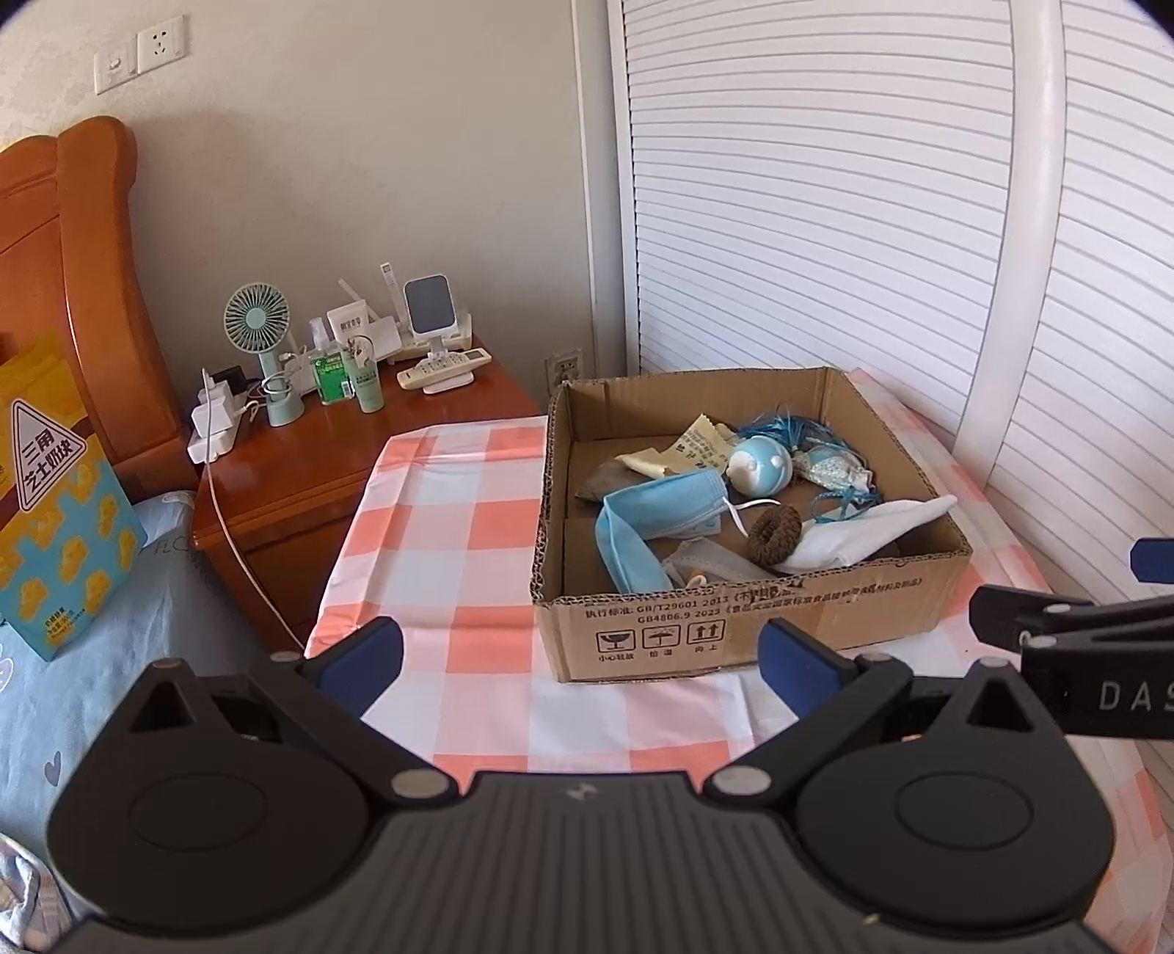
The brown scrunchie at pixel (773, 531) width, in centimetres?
Maybe 4.5 centimetres.
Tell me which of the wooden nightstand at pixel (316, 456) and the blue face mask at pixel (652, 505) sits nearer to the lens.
Pretty sure it's the blue face mask.
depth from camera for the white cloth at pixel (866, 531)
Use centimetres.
26.7 centimetres from the camera.
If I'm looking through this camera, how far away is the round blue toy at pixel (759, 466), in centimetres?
37.7 centimetres from the camera.
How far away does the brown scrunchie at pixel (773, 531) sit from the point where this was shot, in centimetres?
34.0 centimetres, roughly.
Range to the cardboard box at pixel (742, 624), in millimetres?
The cardboard box at pixel (742, 624) sits about 278 millimetres away.
